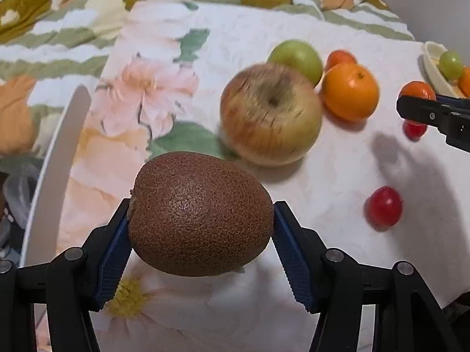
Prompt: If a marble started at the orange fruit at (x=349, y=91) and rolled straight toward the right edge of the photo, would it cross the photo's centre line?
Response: no

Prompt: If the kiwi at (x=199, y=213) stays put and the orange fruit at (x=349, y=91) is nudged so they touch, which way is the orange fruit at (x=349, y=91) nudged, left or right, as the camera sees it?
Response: left

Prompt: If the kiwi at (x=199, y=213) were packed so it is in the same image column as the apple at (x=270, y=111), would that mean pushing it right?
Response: yes

